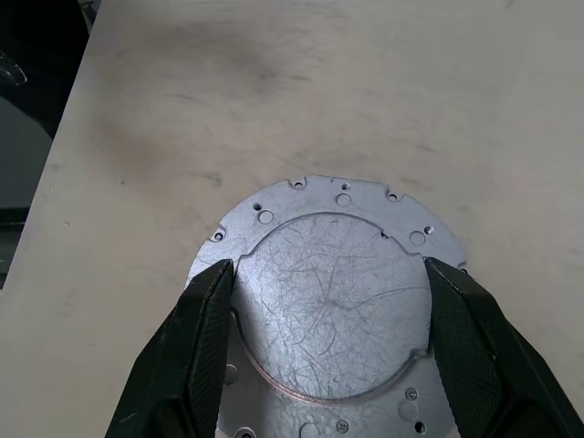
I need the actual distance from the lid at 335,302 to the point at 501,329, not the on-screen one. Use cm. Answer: about 3.9 cm
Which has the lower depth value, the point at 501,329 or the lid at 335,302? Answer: the point at 501,329
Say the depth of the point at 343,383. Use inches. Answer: about 3.5 in
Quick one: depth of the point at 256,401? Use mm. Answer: about 89 mm
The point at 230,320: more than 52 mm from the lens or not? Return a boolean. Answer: true
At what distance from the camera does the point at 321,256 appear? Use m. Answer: about 0.104 m
